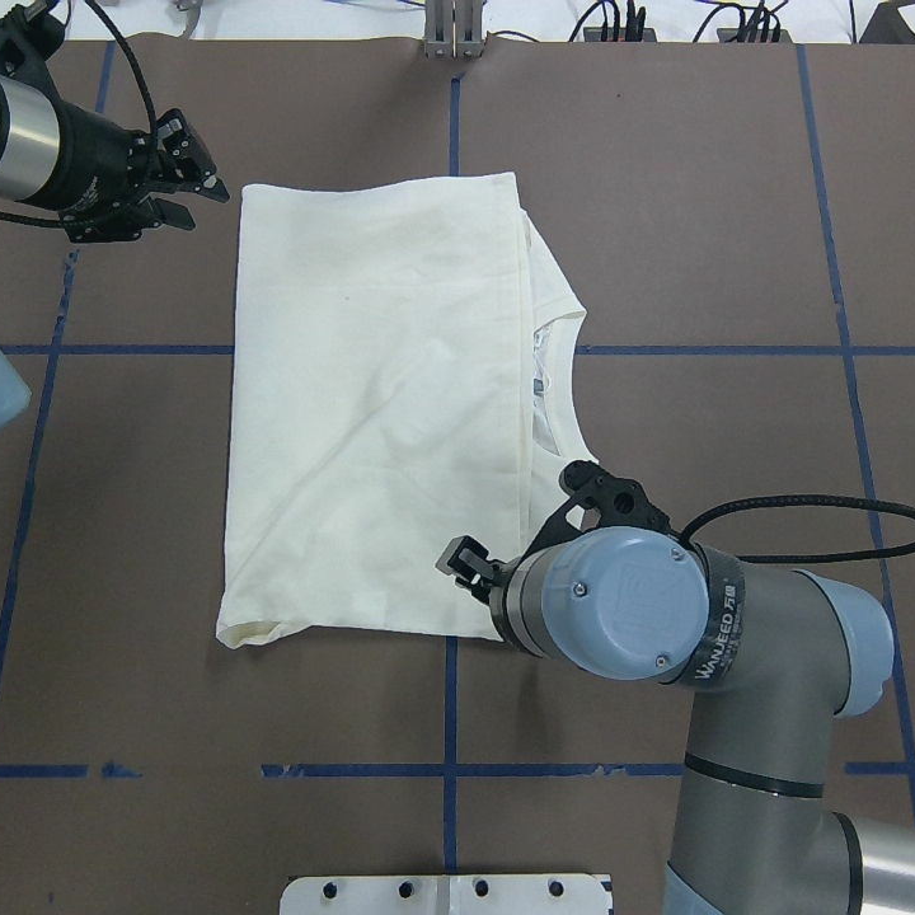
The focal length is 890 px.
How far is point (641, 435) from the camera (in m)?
0.867
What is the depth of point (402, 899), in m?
0.708
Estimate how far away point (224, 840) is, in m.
0.736
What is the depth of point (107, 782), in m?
0.752
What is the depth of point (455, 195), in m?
0.946
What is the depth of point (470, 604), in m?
0.805
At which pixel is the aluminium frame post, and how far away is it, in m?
(451, 28), 0.991 m
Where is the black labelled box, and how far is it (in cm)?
(899, 22), 111.8 cm
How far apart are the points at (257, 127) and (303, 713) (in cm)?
63.9
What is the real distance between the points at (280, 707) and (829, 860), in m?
0.476
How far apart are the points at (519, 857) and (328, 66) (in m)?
0.861
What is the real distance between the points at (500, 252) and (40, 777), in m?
0.652
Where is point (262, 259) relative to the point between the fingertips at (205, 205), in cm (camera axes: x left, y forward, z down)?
-1.3, 15.2, 1.3
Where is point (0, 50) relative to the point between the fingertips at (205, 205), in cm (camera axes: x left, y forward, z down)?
9.2, -15.7, -6.1
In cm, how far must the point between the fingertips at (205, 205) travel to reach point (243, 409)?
19.5
